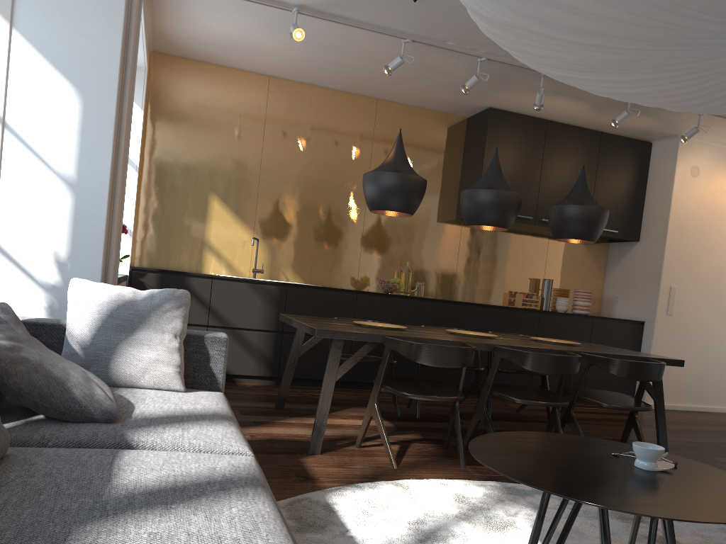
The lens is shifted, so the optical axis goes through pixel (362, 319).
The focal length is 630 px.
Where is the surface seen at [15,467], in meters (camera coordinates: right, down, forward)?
(-0.78, 0.33, 1.40)

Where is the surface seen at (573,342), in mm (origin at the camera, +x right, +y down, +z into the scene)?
(1525, 169, 4532)

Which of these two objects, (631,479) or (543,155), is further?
(543,155)

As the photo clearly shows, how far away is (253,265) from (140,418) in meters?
4.07

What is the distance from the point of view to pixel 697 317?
21.5 ft

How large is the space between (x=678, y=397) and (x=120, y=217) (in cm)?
571

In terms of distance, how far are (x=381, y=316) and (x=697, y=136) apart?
371 cm

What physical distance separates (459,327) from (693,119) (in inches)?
113

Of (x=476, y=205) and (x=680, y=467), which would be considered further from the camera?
(x=476, y=205)

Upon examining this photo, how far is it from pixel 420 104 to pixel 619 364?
3.63m

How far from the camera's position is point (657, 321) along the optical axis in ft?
21.0

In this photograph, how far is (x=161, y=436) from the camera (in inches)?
72.4

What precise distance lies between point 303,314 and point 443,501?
290 cm

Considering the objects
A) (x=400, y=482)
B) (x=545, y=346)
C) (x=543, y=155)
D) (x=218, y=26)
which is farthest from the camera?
(x=543, y=155)

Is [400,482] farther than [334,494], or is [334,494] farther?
[400,482]

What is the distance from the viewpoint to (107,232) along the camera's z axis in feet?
9.82

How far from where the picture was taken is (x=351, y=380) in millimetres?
5602

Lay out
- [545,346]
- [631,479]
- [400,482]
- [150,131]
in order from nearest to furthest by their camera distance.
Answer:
1. [631,479]
2. [400,482]
3. [545,346]
4. [150,131]

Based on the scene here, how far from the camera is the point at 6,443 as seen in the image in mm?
1441

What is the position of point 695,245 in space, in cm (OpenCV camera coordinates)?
(344, -76, 648)

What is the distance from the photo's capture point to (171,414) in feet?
6.85

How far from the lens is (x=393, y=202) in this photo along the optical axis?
12.6ft

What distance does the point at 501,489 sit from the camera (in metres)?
3.08
